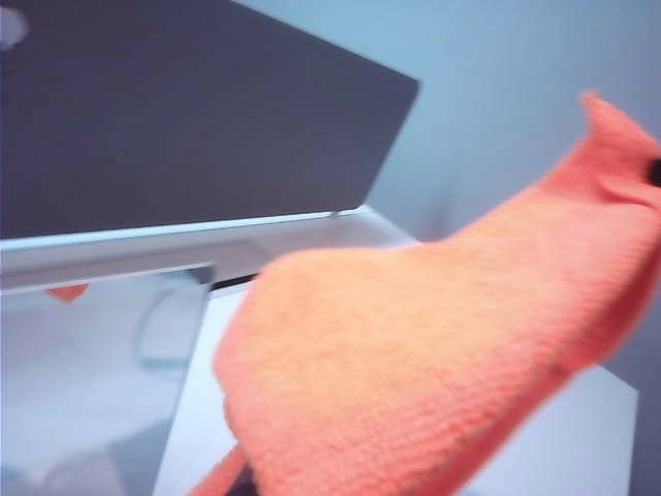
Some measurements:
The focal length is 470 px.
Would you say the spot at (155, 27) sits under 20 centimeters away from the camera? Return a boolean. false
Between the spot at (578, 84) and the spot at (17, 342), how far is it? 121.0 centimeters
Along the viewing direction, how far away is the spot at (262, 478)? 7.8 centimeters
Tell me the distance from the camera to the spot at (576, 27). 107.7 centimeters
The spot at (152, 378) is how far from the camera? 26.2 centimeters
Please tell me the depth of the spot at (17, 342) as seen from the camera. 18.5 centimeters
How distant is the spot at (576, 27) from the spot at (152, 378)? 119.1 centimeters
What depth would a depth sensor at the camera report for the spot at (501, 167)? 121.3 centimeters
